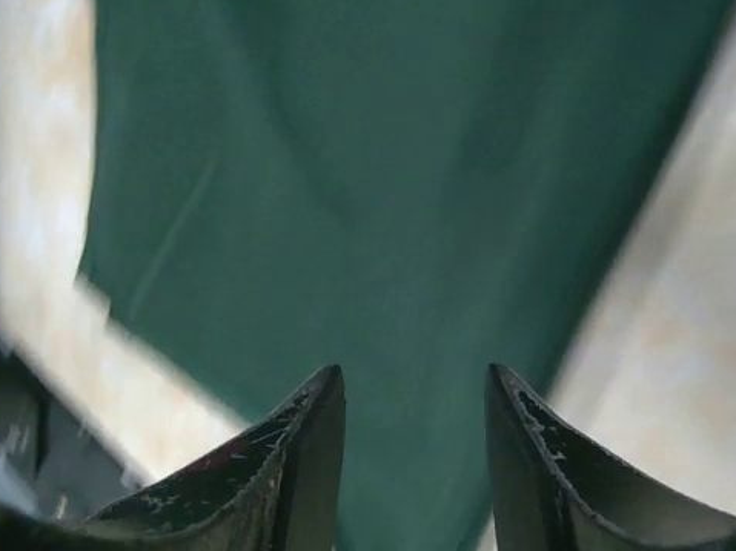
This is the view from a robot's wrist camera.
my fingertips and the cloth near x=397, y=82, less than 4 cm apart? no
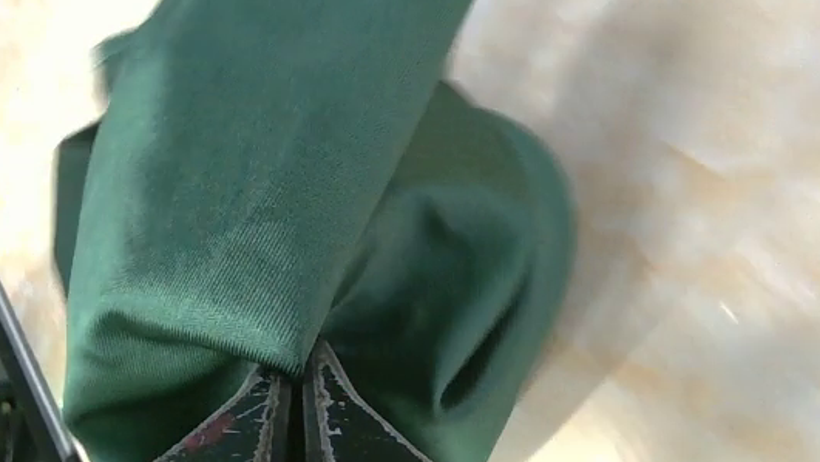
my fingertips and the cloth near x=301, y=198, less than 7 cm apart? yes
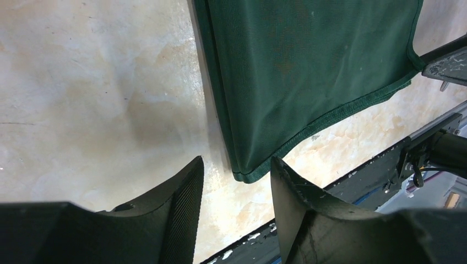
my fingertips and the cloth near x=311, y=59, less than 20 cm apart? yes
